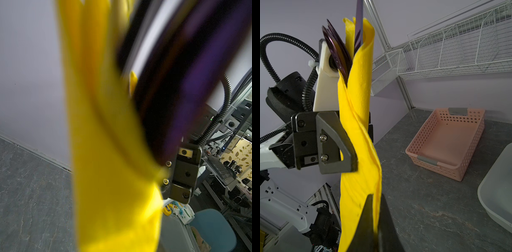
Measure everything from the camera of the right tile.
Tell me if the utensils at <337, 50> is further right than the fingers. nope
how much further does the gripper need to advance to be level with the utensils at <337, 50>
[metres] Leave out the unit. 0.079
